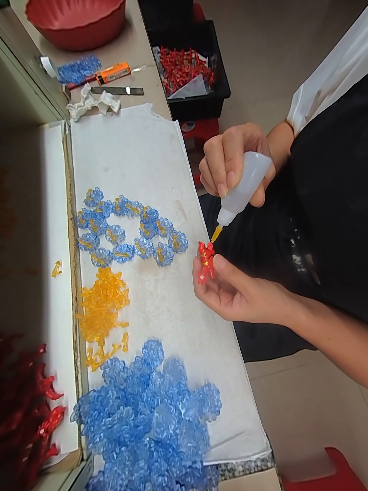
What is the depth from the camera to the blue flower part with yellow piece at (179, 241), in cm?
26.3
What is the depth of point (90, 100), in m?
0.322
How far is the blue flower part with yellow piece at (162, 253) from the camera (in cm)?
25.9
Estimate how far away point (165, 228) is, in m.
0.267
